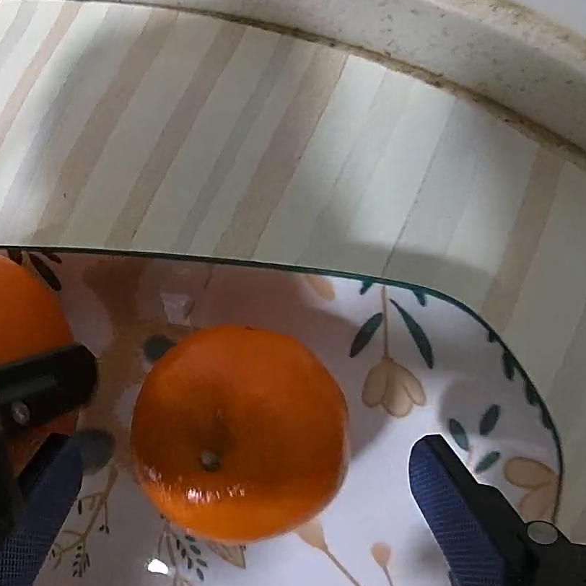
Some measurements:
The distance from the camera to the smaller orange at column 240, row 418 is four inches.
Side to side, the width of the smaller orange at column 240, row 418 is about two inches.
